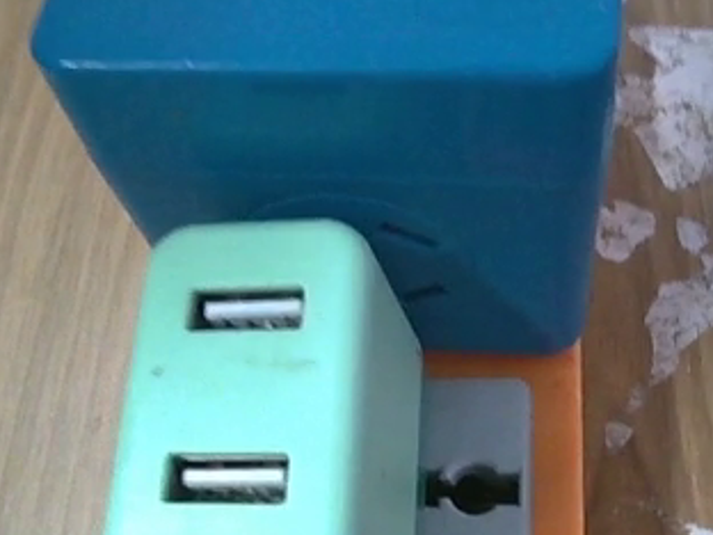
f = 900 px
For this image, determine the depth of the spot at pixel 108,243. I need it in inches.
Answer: 7.9 in.
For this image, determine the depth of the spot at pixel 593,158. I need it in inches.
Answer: 3.6 in.
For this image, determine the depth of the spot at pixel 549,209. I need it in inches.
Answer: 3.9 in.
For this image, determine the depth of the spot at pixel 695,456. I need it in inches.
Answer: 6.0 in.
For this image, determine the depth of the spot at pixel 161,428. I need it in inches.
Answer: 3.5 in.
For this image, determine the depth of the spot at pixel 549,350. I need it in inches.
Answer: 5.1 in.
